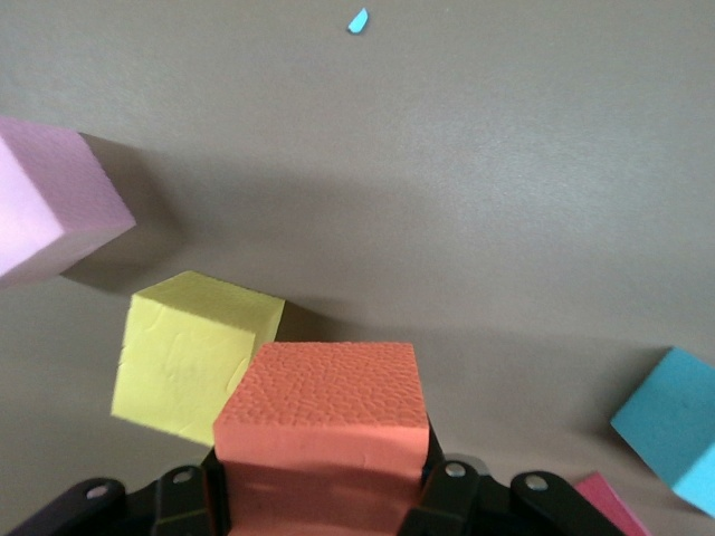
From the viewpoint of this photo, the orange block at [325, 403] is 13.0 centimetres away.
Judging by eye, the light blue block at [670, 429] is 21.9 centimetres from the camera.
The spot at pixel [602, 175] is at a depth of 22.4 centimetres.
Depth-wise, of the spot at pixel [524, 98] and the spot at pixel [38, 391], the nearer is the spot at pixel [524, 98].
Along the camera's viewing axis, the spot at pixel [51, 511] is 9.7 centimetres out.
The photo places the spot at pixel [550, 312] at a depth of 24.1 centimetres.
